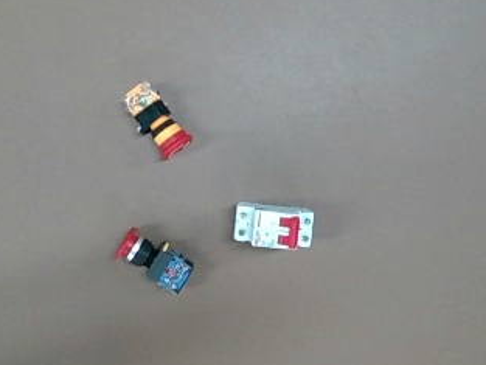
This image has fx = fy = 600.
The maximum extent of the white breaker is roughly 7.9 centimeters.
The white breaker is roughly 4.2 centimeters across.
